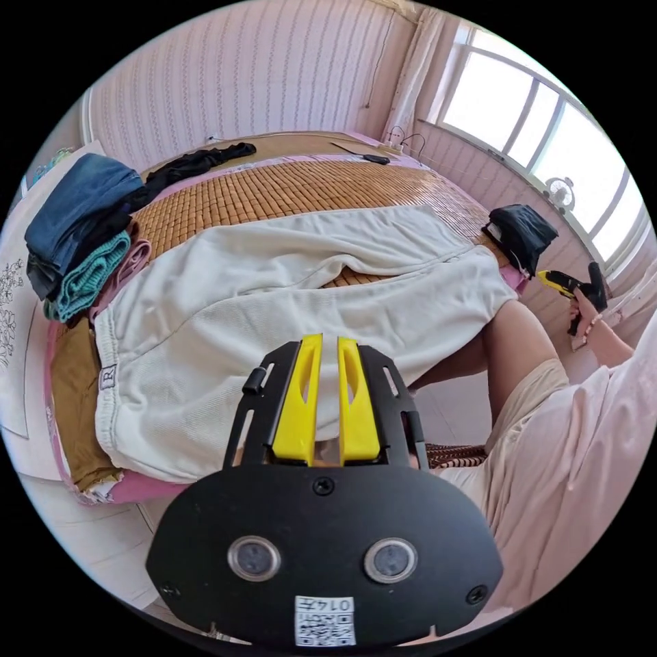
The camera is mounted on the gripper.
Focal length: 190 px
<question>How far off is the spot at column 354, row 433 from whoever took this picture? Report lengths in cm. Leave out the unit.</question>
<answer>6.7</answer>
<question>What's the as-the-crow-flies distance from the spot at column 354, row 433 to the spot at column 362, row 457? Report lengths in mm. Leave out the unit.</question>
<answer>10</answer>
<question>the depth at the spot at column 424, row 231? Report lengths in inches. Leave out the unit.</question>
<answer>19.5</answer>
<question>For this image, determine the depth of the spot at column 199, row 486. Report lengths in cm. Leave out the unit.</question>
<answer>4.1</answer>
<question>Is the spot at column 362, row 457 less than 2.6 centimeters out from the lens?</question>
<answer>nope</answer>
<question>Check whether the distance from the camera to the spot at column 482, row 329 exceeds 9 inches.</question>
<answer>yep</answer>
